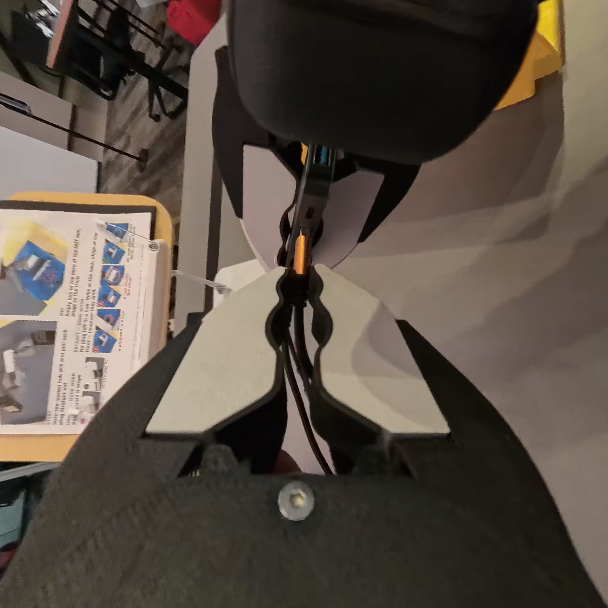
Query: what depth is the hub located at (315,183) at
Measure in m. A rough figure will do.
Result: Close to 0.12 m.
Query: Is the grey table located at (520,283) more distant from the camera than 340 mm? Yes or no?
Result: No.
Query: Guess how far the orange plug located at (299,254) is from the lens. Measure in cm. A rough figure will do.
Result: Roughly 13 cm.
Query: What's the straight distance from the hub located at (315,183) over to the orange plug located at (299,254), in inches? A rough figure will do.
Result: Around 1 in.
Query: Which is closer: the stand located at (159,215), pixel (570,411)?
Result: Pixel (570,411) is closer to the camera.
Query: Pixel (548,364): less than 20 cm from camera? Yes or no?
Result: No.
